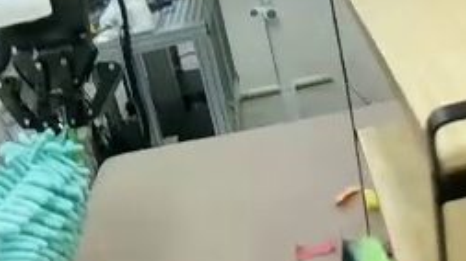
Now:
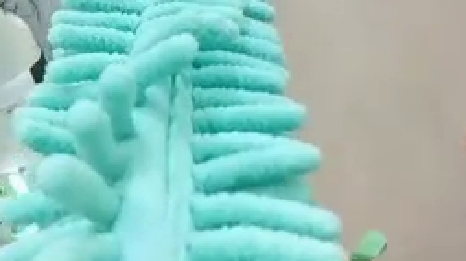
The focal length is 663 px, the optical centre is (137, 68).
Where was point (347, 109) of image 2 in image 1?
[216, 234]
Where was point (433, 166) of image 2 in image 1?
out of view
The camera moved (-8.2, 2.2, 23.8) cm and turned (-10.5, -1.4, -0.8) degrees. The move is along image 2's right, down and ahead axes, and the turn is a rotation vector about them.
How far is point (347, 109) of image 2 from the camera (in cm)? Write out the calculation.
Same point in image 1: (216, 234)
Lens distortion: too large to triangulate
Depth ≈ 61.4 cm
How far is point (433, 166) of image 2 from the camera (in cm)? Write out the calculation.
Same point in image 1: out of view, so can't triangulate
Depth ≈ 50.9 cm
